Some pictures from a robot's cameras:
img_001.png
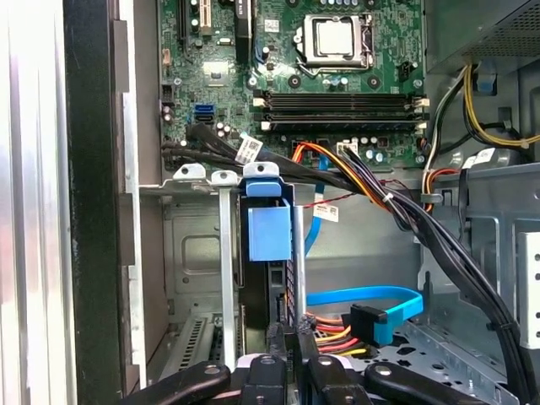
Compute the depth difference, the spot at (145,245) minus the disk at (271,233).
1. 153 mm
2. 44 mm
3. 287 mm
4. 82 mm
4. 82 mm
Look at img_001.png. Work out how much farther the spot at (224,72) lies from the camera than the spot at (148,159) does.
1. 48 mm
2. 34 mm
1. 48 mm
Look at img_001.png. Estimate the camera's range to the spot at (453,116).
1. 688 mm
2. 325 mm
2. 325 mm
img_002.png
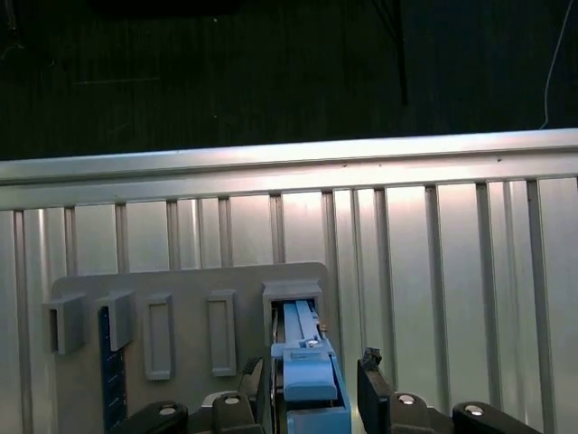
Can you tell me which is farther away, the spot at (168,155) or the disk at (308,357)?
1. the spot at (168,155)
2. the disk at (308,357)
1. the spot at (168,155)
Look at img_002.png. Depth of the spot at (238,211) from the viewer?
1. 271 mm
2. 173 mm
1. 271 mm
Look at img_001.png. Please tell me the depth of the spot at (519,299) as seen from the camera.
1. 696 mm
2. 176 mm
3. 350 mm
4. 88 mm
2. 176 mm
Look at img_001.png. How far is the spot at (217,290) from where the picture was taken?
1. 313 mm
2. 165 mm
1. 313 mm
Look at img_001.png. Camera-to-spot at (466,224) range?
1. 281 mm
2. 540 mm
1. 281 mm
